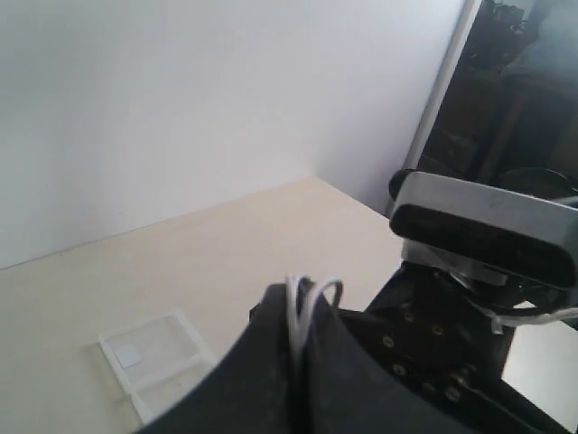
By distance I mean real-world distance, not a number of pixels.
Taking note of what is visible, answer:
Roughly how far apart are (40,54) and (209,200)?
1.415 ft

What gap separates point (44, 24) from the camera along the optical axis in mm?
539

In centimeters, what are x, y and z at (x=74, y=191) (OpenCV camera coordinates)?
(-32.2, -0.9, 67.8)

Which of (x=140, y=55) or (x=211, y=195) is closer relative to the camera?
(x=140, y=55)

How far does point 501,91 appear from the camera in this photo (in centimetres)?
243.3

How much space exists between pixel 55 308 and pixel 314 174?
70.7 centimetres

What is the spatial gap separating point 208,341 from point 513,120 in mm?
2313

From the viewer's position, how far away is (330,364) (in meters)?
0.077

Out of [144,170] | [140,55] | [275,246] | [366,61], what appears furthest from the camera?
[366,61]

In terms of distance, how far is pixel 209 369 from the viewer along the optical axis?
0.580 meters

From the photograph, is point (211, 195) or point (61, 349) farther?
point (211, 195)

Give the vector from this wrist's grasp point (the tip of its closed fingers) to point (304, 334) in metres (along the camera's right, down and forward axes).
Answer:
(0.002, -0.004, -0.029)

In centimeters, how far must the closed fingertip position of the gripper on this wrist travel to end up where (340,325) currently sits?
3.0

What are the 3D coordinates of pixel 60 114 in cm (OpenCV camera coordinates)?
(-30.6, -11.1, 60.4)

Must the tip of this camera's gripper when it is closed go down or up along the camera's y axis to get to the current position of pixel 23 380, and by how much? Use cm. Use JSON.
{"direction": "down", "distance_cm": 17.7}

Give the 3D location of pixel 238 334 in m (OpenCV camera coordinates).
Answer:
(-0.070, 0.197, 0.642)

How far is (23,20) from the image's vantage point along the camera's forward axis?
519mm

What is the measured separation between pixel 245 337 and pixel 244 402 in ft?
0.071

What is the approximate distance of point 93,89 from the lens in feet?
2.038

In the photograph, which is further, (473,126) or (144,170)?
(473,126)

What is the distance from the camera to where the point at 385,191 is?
5.107 ft

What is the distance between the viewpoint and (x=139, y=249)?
29.98 inches

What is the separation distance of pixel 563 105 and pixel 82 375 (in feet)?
8.005

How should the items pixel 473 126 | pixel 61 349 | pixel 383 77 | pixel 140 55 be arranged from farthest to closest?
pixel 473 126
pixel 383 77
pixel 140 55
pixel 61 349

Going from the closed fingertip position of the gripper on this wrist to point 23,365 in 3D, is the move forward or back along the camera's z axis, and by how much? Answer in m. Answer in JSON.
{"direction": "forward", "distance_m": 0.408}

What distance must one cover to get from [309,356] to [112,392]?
52.7 cm

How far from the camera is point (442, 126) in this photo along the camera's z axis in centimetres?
268.9
